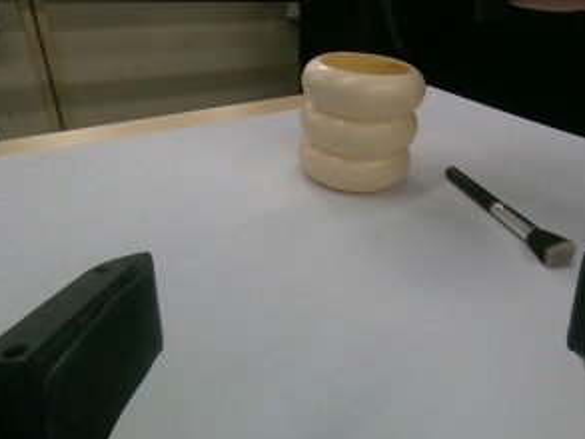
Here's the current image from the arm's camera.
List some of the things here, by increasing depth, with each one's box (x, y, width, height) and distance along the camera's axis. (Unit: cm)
black makeup brush: [445, 166, 132, 101], 30.0 cm
cream ribbed cup: [299, 52, 126, 140], 33.0 cm

